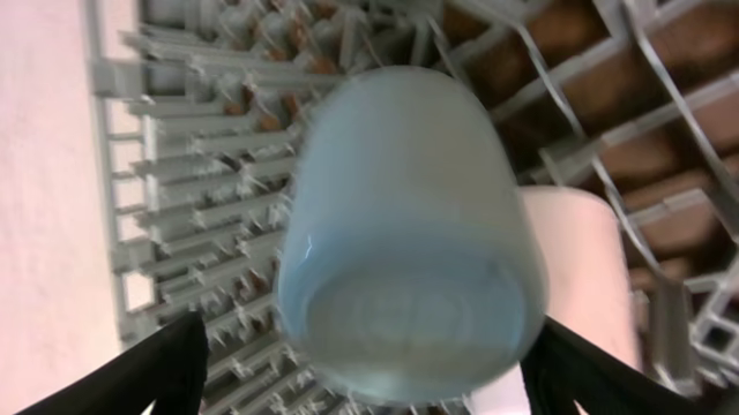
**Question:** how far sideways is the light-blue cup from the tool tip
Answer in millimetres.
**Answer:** Right: 10 millimeters

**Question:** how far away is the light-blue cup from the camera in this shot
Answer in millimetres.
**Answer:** 77 millimeters

